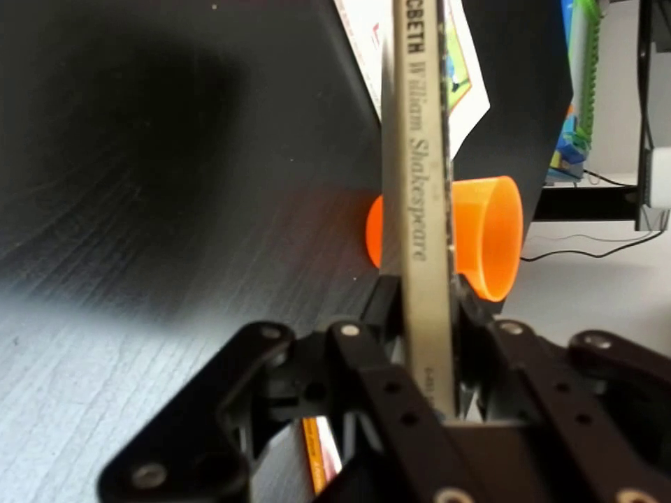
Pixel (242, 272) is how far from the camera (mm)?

The depth is 257 millimeters.

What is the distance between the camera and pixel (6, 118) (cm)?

It's about 16.6 centimeters away.

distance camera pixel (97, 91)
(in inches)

Maybe 7.5 inches.

